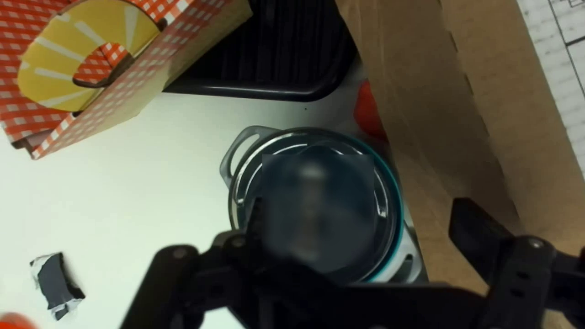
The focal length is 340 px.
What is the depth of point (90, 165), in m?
0.36
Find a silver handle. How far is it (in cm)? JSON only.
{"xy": [232, 149], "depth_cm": 23.3}
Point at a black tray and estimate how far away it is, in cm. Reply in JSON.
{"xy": [283, 50], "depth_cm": 28.2}
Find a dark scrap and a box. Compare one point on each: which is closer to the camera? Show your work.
Dark scrap: pixel (57, 283), depth: about 38.7 cm
Box: pixel (457, 137), depth: about 17.0 cm
Comparison: 17.0 < 38.7
Answer: box
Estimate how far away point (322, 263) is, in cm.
20.7
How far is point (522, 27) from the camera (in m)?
0.15
